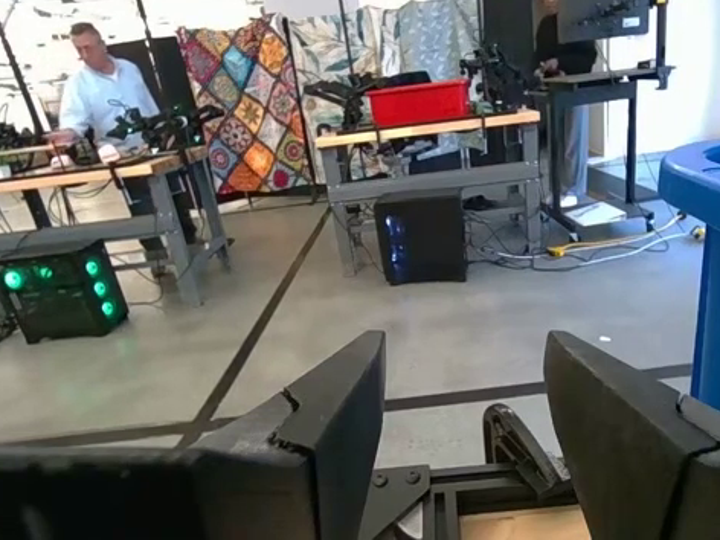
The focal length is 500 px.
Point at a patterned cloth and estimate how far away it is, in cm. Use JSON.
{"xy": [240, 60], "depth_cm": 461.4}
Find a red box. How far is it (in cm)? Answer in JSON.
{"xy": [433, 102], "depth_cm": 265.9}
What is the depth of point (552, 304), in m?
2.367
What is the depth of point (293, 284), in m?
2.985
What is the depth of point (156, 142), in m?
2.780
